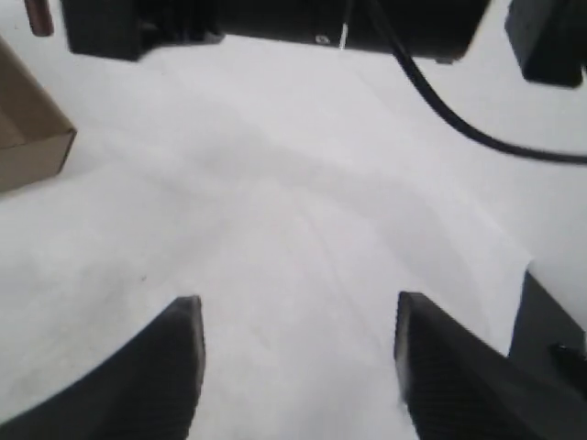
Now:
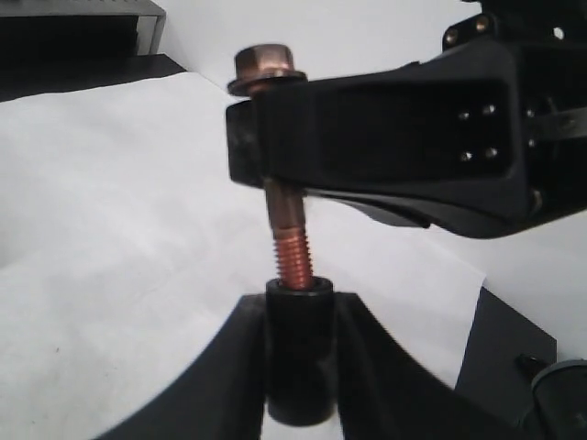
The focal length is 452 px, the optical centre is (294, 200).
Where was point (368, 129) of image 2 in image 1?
moved
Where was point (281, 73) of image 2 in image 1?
moved
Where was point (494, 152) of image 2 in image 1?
moved
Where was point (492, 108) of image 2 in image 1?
moved
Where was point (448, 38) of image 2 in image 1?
moved
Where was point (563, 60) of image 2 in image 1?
moved
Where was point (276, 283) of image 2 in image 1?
moved
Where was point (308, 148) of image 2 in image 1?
moved
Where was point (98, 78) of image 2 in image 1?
out of view
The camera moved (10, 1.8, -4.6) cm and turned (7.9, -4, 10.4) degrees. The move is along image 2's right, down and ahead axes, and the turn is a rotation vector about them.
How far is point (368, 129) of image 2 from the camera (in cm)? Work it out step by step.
In image 1: it moved, so can't triangulate
Depth by eye ≈ 10.9 cm
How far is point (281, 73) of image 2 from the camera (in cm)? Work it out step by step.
In image 1: it moved, so can't triangulate
Depth by eye ≈ 11.0 cm
